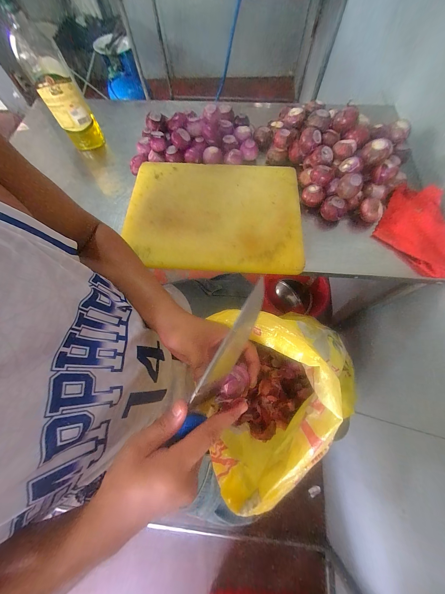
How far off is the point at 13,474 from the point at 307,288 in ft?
3.27

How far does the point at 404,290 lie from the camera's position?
1.737ft

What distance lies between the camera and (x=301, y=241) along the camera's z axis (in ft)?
1.45

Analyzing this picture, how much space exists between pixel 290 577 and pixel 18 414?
1251 mm

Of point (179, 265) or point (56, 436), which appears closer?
point (56, 436)

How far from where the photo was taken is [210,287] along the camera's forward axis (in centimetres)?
56.2

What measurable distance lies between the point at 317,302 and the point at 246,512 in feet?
2.77

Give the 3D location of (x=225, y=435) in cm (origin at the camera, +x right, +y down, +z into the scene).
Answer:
(0.6, 26.3, 39.8)

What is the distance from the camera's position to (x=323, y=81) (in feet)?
3.69

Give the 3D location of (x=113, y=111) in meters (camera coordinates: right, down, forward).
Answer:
(-0.364, -0.619, 0.702)

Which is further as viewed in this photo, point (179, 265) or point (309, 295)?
point (309, 295)

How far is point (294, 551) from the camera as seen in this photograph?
86.1cm

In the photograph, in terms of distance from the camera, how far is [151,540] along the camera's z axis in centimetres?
96.6

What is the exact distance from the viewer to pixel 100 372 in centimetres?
25.4

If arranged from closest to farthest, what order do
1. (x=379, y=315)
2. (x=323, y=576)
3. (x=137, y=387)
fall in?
1. (x=137, y=387)
2. (x=379, y=315)
3. (x=323, y=576)

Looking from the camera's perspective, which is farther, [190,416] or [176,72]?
[176,72]

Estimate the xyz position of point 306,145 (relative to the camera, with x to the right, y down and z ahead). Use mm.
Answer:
(203, -367, 507)

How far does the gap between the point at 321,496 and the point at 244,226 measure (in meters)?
1.21

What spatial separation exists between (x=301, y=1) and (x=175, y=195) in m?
1.02

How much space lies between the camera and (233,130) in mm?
564

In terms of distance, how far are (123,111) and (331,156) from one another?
26.98 inches

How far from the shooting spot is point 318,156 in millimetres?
494

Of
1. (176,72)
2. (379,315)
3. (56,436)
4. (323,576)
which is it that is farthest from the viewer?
(176,72)
